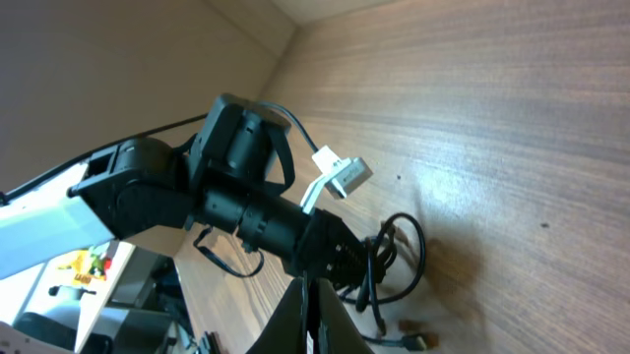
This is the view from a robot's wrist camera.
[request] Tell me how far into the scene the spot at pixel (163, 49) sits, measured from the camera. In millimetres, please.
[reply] 789 mm
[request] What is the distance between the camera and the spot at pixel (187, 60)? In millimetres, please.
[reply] 821 mm
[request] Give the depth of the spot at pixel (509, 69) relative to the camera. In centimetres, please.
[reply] 36.7 cm
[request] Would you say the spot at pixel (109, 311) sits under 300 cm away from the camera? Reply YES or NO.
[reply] YES
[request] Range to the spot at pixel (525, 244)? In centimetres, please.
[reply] 28.7 cm
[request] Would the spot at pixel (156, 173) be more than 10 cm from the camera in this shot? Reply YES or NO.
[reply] YES
